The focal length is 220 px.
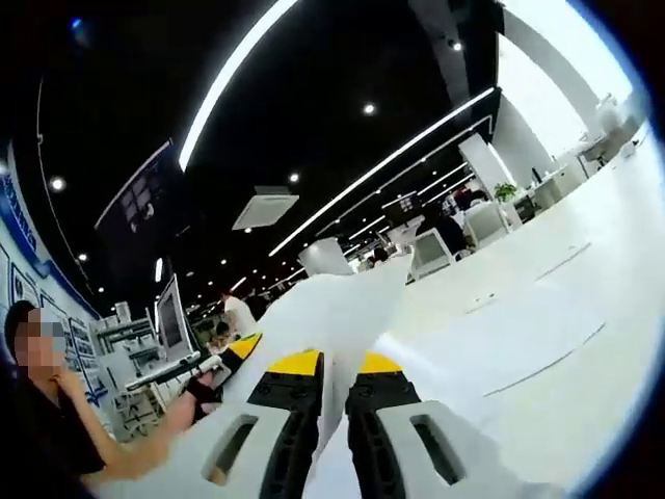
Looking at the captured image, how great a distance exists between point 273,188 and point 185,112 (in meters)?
1.947

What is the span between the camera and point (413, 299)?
2.269ft

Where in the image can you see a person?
[52, 437]

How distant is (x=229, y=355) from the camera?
0.244m

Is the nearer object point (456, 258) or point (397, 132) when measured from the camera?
point (456, 258)

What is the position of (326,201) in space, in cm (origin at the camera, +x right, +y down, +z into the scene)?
(-14.1, -116.0, 485.6)

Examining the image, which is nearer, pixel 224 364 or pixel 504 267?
pixel 224 364

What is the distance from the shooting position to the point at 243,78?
1452 millimetres

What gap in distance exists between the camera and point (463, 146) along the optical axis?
444.3cm

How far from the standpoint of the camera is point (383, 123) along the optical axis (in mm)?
3031

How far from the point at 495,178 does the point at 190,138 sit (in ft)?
19.934

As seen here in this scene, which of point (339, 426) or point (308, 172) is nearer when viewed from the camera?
point (339, 426)

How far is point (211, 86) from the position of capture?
44.38 inches

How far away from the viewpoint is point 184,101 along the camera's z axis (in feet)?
4.437

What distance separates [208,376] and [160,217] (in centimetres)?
64.4

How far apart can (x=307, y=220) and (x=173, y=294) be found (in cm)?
471.6

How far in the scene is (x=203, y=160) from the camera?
86.52 inches

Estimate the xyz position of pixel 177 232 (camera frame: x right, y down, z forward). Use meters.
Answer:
(-0.528, -0.068, 0.603)
